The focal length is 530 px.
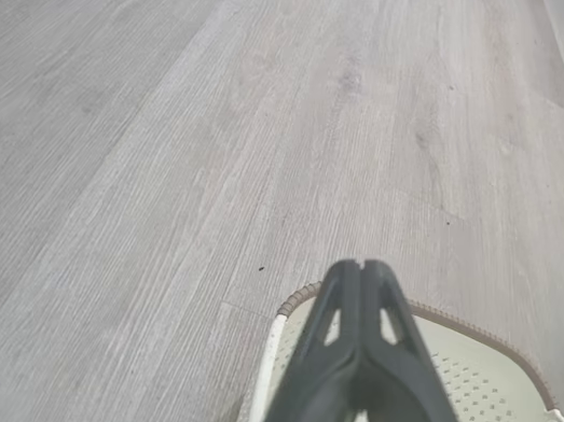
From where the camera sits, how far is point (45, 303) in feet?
1.816

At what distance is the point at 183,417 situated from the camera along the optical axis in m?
0.526

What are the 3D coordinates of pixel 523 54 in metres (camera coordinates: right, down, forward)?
(0.712, -0.472, 1.461)

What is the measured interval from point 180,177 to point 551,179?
798mm

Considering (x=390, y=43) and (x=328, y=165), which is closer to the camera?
(x=328, y=165)

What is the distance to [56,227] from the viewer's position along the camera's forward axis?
0.607 m

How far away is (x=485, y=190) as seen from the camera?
0.951 metres

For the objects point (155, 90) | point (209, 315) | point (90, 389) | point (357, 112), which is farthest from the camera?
point (357, 112)

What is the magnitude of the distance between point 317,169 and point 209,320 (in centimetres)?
31.3

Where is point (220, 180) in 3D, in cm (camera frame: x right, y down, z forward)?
(-8.1, -4.2, 72.9)

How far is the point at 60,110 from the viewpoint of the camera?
71.1 cm

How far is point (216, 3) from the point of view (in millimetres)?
990

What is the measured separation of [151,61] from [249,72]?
15.6 centimetres

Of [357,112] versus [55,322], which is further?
[357,112]

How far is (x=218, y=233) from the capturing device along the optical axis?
0.673m

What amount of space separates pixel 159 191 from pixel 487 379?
0.449m

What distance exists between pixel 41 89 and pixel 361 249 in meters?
0.465

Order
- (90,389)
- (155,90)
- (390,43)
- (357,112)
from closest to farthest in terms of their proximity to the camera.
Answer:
(90,389), (155,90), (357,112), (390,43)

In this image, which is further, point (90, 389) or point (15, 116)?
point (15, 116)

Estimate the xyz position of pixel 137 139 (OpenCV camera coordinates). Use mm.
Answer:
(-186, -94, 723)

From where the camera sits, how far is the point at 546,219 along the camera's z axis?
962mm

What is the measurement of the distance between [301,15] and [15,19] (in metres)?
0.522

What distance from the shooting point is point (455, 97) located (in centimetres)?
112.4
